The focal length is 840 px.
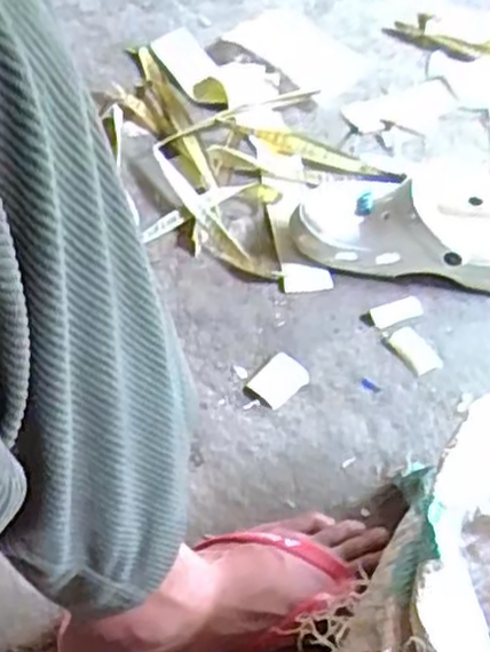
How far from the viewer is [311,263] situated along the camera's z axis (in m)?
0.785

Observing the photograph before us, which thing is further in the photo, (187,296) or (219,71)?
(219,71)

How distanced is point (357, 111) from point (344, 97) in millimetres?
22

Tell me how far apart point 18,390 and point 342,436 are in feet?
1.411

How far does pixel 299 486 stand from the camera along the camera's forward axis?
646mm

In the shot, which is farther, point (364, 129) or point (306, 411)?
point (364, 129)

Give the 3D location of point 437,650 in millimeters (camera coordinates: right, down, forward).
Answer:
(91, 154, 390)

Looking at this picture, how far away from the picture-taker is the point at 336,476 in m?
0.653

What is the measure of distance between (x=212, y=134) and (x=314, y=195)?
142mm

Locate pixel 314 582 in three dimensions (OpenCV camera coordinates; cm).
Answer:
(4.6, 17.1, 55.1)

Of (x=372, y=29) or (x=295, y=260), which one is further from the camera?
(x=372, y=29)

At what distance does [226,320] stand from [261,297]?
0.140ft

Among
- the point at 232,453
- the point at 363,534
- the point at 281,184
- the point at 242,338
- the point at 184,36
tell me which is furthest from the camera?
the point at 184,36

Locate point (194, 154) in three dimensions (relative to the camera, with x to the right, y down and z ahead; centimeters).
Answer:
(-5.2, -17.4, 87.1)

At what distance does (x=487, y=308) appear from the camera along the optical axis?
2.456ft

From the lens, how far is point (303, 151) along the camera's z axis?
34.29 inches

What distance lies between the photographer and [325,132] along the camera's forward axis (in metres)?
0.887

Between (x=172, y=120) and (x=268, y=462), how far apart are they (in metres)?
0.405

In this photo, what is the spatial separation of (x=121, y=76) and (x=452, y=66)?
361 mm

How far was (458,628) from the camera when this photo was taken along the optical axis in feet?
1.307

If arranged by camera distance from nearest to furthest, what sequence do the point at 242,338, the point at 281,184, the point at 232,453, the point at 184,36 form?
1. the point at 232,453
2. the point at 242,338
3. the point at 281,184
4. the point at 184,36

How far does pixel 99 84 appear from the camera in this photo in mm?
934

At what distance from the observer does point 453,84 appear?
36.22 inches
